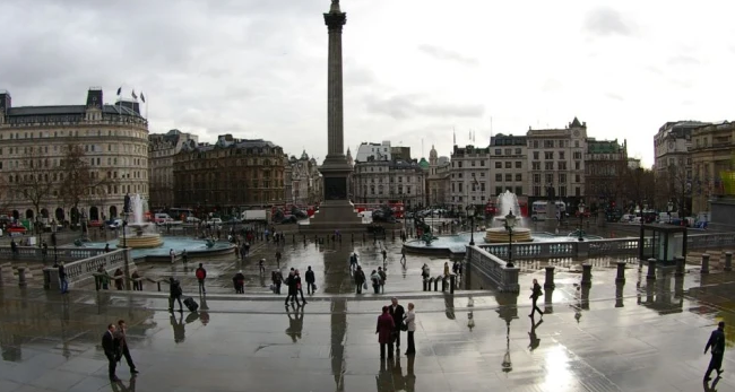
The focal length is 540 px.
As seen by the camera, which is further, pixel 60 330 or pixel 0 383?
pixel 60 330

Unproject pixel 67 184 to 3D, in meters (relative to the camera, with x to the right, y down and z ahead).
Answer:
(-40.90, -1.50, 71.87)

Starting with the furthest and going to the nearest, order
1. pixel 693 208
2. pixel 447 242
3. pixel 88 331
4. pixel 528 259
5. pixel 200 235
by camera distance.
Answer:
pixel 693 208 > pixel 200 235 > pixel 447 242 > pixel 528 259 > pixel 88 331

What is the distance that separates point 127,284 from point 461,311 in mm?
18760

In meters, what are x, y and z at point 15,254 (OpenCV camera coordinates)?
(-25.26, 4.23, 37.52)

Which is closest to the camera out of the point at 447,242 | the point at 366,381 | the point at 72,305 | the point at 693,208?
the point at 366,381

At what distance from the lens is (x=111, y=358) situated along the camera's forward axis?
12.2m

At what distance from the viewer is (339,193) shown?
218 feet

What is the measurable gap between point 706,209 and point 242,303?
240 feet

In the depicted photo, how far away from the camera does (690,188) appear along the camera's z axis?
7185cm

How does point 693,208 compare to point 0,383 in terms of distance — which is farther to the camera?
point 693,208

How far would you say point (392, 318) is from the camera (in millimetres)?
13816

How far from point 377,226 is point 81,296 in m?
39.7

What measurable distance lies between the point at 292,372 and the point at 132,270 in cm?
2375

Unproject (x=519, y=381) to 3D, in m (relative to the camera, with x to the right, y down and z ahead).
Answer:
(3.43, 4.20, 12.05)

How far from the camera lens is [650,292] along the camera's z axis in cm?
2232

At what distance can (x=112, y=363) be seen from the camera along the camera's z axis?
12154 millimetres

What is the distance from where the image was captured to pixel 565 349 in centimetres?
1431

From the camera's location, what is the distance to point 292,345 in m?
14.9

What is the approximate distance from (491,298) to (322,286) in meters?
10.1

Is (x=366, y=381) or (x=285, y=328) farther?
(x=285, y=328)

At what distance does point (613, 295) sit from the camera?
21.4 metres

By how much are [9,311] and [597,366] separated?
66.7 ft
